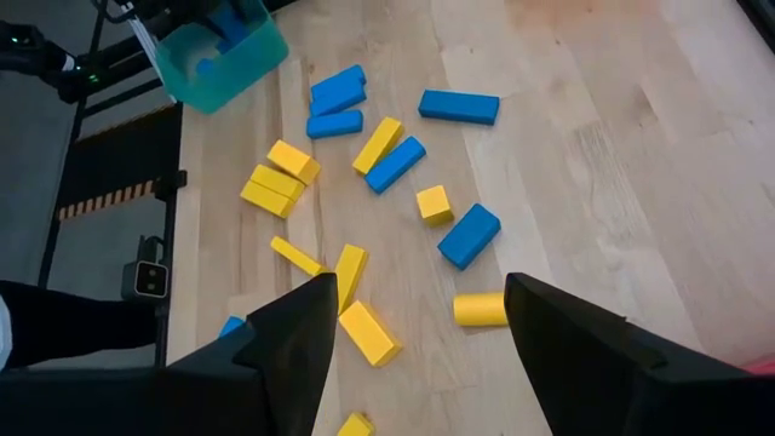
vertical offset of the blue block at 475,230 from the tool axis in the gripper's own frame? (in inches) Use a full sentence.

The up/down move of the end effector in its own frame that lines it up with the blue block at 475,230 is 3.5 in down.

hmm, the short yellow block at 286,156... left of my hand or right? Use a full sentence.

The side of the gripper that the short yellow block at 286,156 is on is the left.

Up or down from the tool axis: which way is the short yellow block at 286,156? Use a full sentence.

To aim directly at the short yellow block at 286,156, the end effector must shift, in its own frame, down.

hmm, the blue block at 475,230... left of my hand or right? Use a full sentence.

The side of the gripper that the blue block at 475,230 is on is the right.

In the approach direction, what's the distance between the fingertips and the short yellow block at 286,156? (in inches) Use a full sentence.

Along the tool axis, the short yellow block at 286,156 sits beyond the tool tip by 15.4 in.

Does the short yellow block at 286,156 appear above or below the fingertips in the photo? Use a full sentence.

In the photo, the short yellow block at 286,156 is above the fingertips.

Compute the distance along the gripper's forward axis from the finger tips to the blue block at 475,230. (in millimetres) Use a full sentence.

Counting only the direction the gripper points, the blue block at 475,230 is ahead of the jaw tips by 259 mm.

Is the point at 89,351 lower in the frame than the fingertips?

Yes.

